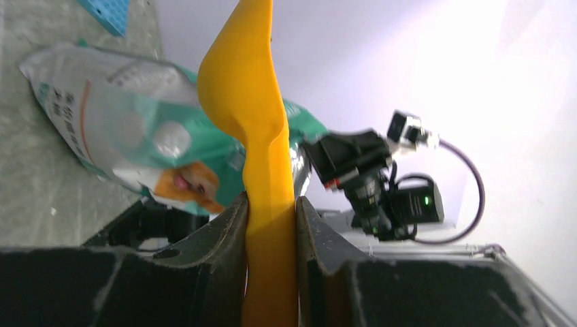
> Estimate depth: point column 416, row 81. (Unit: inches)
31.2 inches
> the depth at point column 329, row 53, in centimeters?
76.6 centimeters
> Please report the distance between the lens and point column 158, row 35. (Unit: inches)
28.4 inches
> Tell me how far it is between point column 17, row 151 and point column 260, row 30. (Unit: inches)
15.4 inches
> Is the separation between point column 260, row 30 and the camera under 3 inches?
nope
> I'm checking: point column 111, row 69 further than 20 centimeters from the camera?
yep
